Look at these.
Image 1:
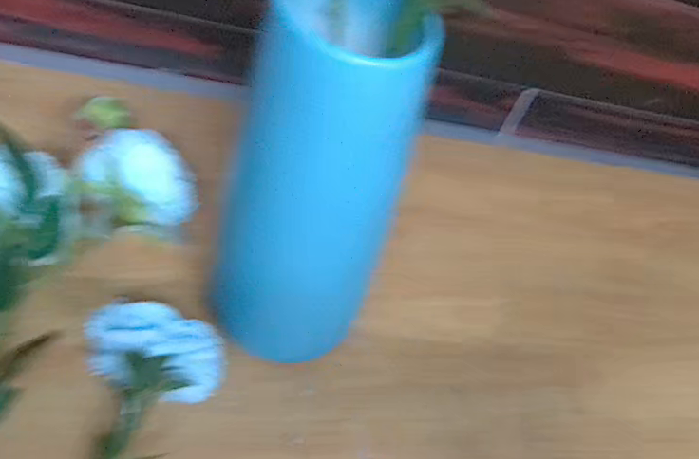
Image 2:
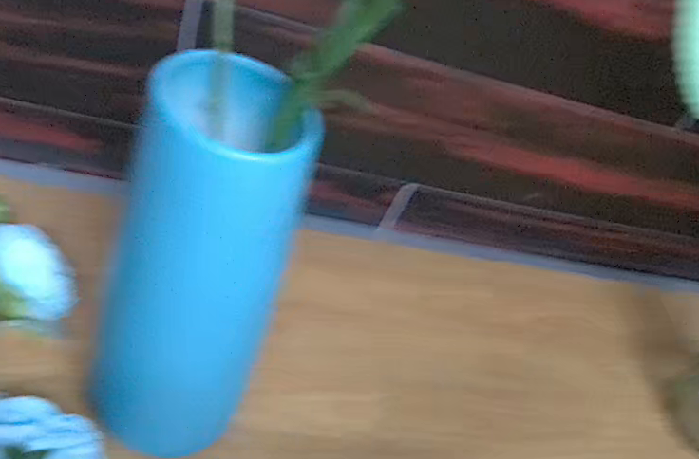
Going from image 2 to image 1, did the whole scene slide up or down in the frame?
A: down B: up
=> B
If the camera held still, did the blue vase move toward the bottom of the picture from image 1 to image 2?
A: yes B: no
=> A
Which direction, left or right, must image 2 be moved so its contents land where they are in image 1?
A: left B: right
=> B
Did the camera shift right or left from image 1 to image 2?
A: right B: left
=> A
